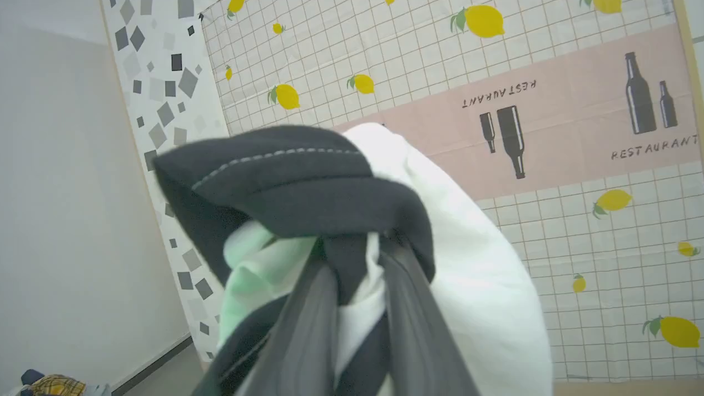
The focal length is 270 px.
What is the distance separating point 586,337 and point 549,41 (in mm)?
759

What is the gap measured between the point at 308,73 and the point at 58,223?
126.8cm

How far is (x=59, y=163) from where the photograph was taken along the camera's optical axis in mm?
1112

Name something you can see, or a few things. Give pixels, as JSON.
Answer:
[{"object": "garment", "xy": [479, 286]}]

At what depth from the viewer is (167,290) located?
1531mm

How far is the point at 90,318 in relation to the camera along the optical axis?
3.980 ft

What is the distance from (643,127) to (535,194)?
10.35 inches

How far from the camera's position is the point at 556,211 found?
26.98 inches

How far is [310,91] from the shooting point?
0.853 meters

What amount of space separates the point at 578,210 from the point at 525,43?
1.396 feet

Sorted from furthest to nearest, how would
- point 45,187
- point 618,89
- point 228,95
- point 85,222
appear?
point 85,222 > point 45,187 > point 228,95 > point 618,89

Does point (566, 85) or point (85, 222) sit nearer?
point (566, 85)

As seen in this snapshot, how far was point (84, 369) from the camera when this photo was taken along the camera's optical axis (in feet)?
3.846

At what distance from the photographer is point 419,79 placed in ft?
2.409

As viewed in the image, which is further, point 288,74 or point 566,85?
point 288,74

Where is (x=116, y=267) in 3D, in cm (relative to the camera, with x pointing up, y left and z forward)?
(-34.7, 116.6, 131.7)

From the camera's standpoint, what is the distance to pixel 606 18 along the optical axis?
1.837 feet

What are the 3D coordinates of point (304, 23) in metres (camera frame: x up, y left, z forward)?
(0.521, 0.143, 0.791)
